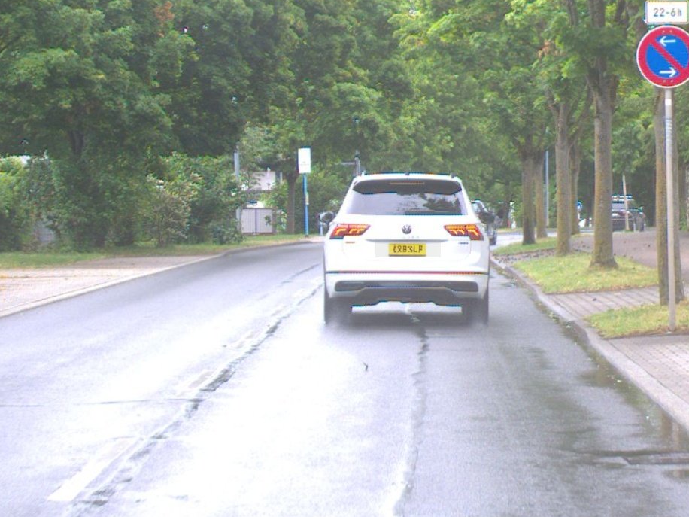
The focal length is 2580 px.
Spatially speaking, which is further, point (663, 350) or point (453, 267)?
point (453, 267)

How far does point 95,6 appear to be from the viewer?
1999 inches

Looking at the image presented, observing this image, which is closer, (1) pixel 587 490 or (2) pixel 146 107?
(1) pixel 587 490

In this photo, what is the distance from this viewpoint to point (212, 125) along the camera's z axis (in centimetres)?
6540

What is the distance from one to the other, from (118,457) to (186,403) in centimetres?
349

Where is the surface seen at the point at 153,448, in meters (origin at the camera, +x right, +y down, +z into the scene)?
(-1.08, 1.07, 14.70)

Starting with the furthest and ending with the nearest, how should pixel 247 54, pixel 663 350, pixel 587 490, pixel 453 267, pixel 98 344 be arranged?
pixel 247 54 → pixel 453 267 → pixel 98 344 → pixel 663 350 → pixel 587 490

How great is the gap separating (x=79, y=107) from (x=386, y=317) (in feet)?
87.0

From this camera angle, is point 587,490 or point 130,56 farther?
point 130,56

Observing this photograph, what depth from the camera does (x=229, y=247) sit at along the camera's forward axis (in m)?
59.9

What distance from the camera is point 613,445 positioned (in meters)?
15.0

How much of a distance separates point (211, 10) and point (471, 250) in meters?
37.8

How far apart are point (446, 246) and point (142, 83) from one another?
25.6 metres

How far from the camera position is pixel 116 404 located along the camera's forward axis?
17.7 m

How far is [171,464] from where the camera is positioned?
1388cm

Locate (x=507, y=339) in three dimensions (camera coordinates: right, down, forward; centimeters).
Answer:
(156, 77, 2467)

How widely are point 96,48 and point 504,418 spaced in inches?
1369

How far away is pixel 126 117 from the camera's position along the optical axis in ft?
178

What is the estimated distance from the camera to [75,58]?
50509 millimetres

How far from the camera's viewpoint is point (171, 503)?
40.7ft

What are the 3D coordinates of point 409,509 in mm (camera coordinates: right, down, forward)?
(307, 1177, 12225)

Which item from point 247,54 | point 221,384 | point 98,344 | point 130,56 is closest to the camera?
point 221,384

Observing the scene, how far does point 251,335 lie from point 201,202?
43.8 metres
